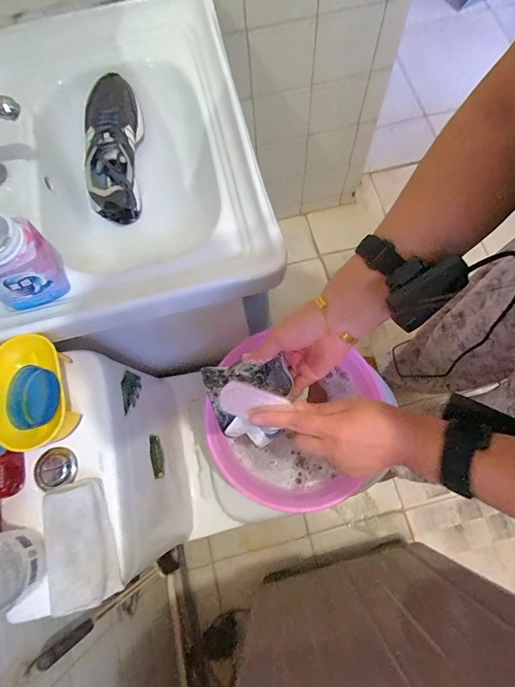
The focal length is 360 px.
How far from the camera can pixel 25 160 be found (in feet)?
2.136

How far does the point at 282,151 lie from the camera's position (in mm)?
1119

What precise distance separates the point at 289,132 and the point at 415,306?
953 millimetres

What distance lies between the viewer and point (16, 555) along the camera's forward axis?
42.0cm

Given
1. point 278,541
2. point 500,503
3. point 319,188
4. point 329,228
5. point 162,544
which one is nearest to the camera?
point 500,503

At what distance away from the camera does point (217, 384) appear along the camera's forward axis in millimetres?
422

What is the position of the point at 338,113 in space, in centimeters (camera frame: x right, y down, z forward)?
(24.1, -67.7, 106.2)

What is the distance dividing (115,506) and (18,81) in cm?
81.2

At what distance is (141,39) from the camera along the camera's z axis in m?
0.700

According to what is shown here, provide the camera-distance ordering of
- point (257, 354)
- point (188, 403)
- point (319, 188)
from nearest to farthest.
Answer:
1. point (257, 354)
2. point (188, 403)
3. point (319, 188)

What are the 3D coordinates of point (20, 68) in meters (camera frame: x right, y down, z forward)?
(-0.452, -0.528, 0.709)

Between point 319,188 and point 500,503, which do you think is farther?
point 319,188

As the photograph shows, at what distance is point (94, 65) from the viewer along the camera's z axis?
0.699 m

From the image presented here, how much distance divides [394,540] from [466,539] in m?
0.241

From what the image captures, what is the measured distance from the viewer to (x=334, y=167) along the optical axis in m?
1.261

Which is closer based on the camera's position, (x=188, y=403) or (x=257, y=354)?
(x=257, y=354)

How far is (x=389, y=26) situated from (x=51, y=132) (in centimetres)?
79.8

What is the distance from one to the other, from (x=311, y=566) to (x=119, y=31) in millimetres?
1391

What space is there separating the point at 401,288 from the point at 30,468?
1.695ft

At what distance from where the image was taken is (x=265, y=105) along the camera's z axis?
0.932 m

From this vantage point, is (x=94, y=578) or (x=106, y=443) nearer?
(x=94, y=578)

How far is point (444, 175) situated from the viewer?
309 millimetres

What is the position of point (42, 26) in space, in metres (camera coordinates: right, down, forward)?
(-0.406, -0.601, 0.700)
